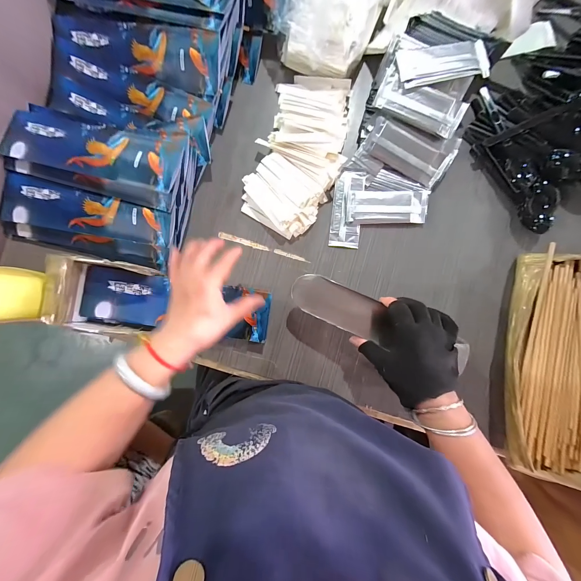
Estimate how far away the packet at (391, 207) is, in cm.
39.5
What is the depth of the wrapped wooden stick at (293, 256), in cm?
40.3
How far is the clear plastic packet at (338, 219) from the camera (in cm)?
39.9
